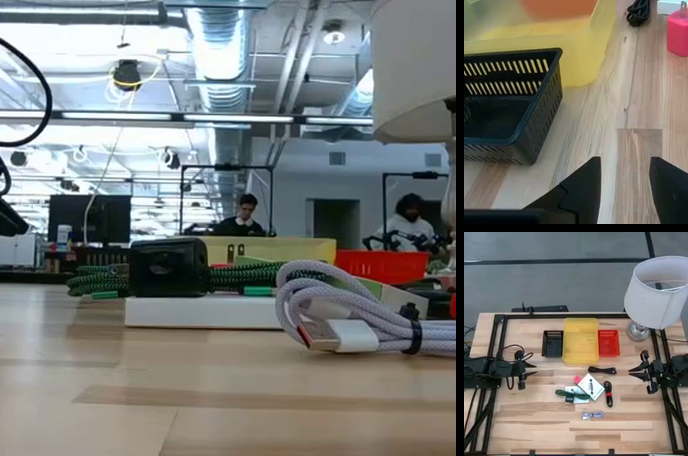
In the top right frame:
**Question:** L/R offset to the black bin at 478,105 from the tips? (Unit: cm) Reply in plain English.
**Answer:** 15.9 cm to the left, roughly.

